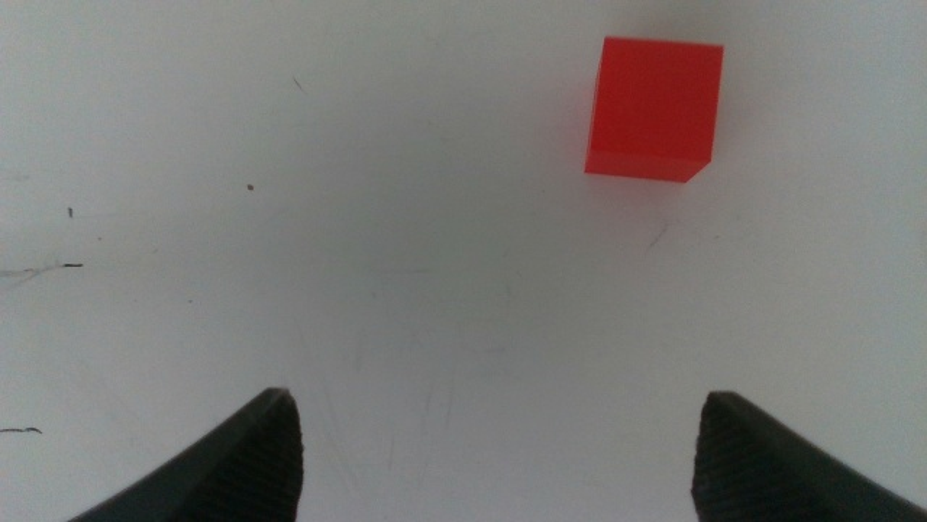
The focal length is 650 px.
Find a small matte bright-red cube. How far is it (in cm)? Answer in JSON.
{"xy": [658, 86], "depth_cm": 26.8}
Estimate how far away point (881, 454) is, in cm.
29.2
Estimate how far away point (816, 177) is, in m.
0.303
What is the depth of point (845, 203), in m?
0.301
